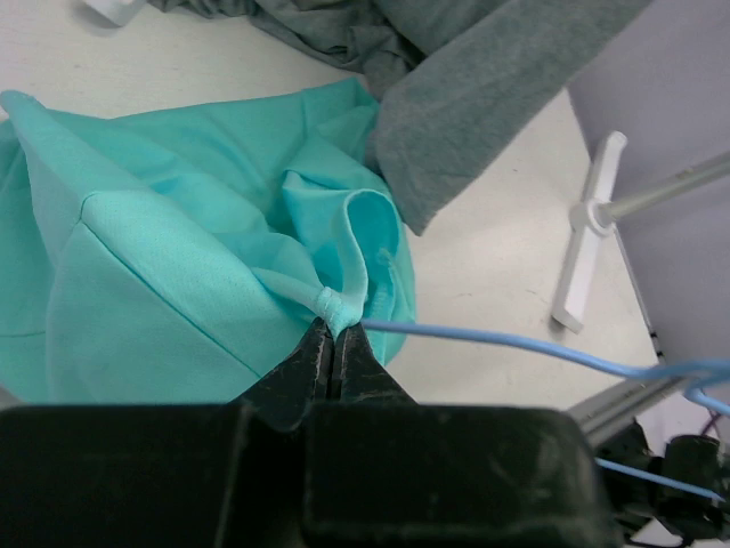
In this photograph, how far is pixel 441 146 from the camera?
32.1cm

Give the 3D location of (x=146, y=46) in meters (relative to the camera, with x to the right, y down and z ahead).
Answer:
(-0.172, -0.191, 0.364)

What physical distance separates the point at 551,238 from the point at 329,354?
547 millimetres

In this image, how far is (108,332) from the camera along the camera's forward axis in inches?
7.02

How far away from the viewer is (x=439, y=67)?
12.03 inches

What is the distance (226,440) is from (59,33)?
0.412 m

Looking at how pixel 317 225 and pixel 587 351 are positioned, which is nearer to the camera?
pixel 317 225

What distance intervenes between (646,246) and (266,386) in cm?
77.9

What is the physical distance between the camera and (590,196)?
62.9 cm

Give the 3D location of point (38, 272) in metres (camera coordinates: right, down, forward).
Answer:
(-0.191, -0.004, 0.266)

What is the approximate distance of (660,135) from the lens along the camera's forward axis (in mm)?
665

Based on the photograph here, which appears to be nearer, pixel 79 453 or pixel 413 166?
pixel 79 453

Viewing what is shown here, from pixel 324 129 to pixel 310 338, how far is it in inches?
12.82

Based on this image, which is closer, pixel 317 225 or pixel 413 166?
pixel 317 225

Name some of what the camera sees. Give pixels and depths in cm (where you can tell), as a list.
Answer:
- hanger (491, 338)
- t-shirt (171, 251): 16.6 cm

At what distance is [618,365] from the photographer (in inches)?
15.27

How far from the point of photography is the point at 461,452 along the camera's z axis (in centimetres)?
3.3

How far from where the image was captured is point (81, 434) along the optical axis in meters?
0.034
